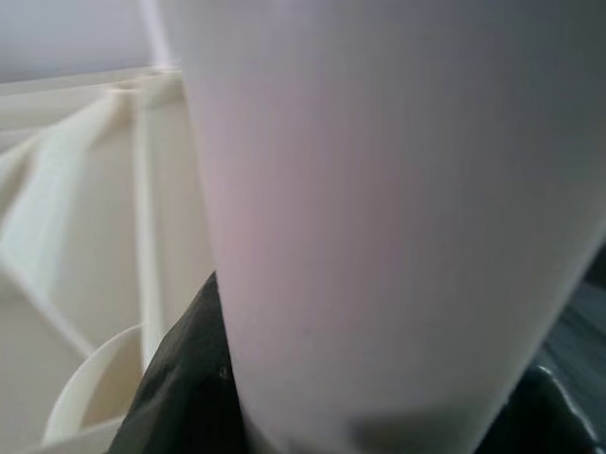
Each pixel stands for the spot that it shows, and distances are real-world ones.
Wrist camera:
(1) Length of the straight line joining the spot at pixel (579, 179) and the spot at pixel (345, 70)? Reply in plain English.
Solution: Roughly 3.5 cm.
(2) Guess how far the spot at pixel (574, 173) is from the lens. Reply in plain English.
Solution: Estimated at 5.1 cm.
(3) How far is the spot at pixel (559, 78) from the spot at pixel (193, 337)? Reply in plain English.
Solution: My estimate is 6.2 cm.
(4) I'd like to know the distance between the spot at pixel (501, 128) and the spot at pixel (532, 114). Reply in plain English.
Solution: Close to 0.4 cm.
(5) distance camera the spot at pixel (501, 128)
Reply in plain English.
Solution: 4.7 cm from the camera.
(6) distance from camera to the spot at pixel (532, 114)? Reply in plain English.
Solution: Roughly 4.6 cm.
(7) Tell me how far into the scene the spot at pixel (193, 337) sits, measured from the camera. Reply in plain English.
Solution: 6.1 cm or so.
